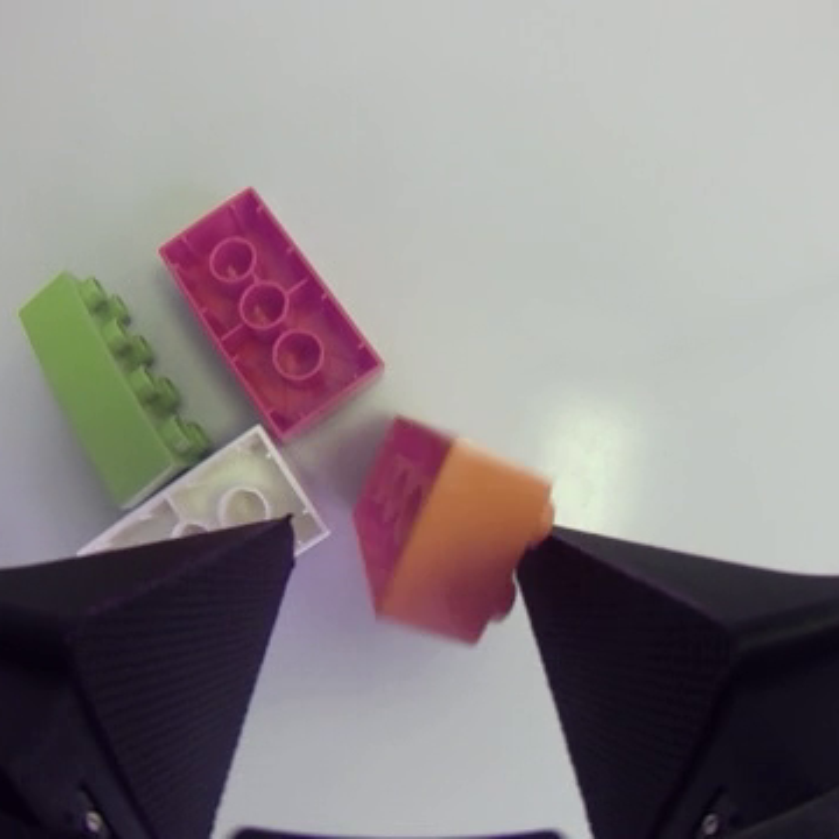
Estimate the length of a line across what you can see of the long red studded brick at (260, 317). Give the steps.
True size ≈ 3.1 cm
Opposite edges: (218, 348), (319, 277)
Size in pixels = √((319 − 218)² + (348 − 277)²) = 123 px
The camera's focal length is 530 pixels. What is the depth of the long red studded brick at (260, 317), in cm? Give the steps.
Depth = focal length × true size ÷ size in pixels = 530 × 3.1 ÷ 123 = 13.4 cm
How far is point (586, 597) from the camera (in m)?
0.085
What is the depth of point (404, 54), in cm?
16.8
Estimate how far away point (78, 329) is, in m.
0.115
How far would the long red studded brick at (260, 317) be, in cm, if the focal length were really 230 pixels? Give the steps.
Depth = focal length × true size ÷ size in pixels = 230 × 3.1 ÷ 123 = 5.8 cm
